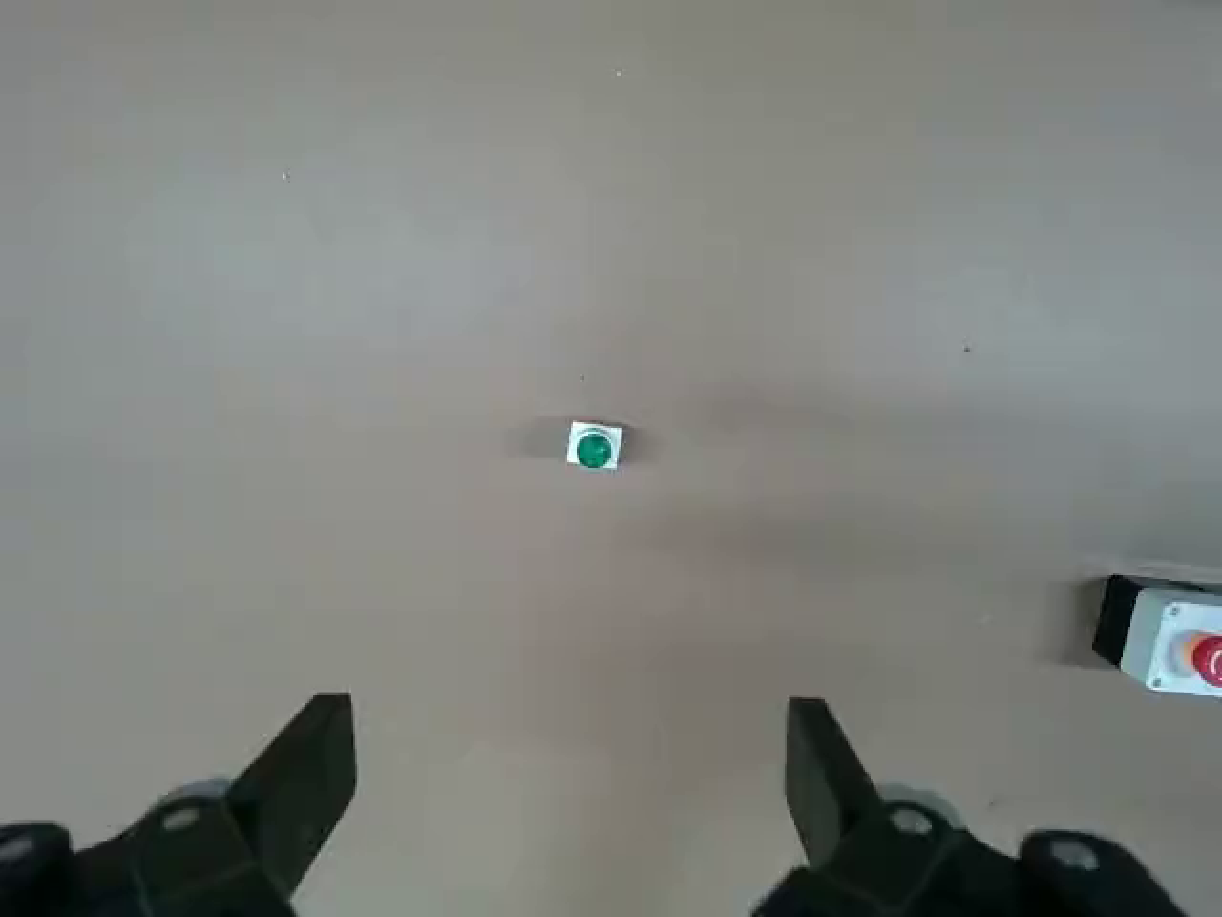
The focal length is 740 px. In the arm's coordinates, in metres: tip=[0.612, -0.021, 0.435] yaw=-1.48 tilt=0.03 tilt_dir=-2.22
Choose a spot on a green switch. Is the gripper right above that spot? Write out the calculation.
Green switch: at (594, 446)
Where the gripper would land: (597, 465)
Offset right in the picture ≈ -0.002 m
Offset up in the picture ≈ 0.013 m
Picture right, in the arm's axes = (cos(yaw), sin(yaw)) = (cos(-1.48), sin(-1.48)) = (0.091, -0.996)
Picture up, in the arm's axes = (-sin(yaw), cos(yaw)) = (0.996, 0.091)
Move = offset right · picture right + offset up · picture up = -0.002 · (0.091, -0.996) + 0.013 · (0.996, 0.091) = (0.013, 0.003) m
Target = tip + move = (0.612, -0.021) + (0.013, 0.003) = (0.625, -0.018) m
Length of the move = √(0.013² + 0.003²) = 0.013 m
Lined up (within 0.02 m)? 0.013 < 0.02, so yes
